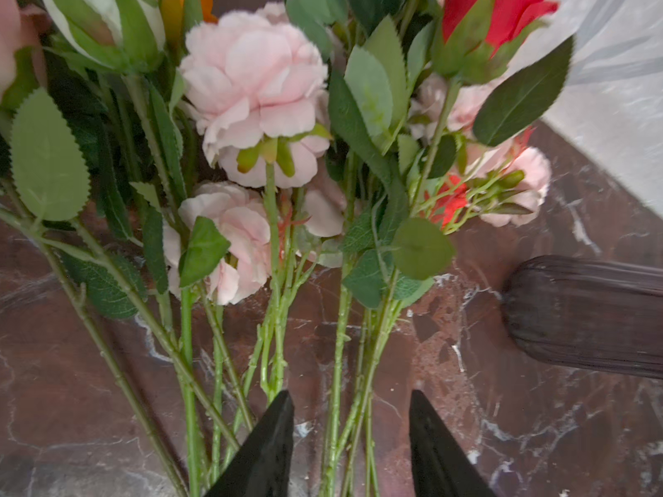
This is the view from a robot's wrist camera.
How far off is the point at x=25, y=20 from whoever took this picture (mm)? 130 mm
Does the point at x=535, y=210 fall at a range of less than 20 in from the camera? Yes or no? yes
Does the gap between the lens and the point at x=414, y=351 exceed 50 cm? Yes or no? no
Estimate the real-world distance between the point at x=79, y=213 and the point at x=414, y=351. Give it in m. 0.257 m
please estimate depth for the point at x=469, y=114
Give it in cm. 15.9 cm
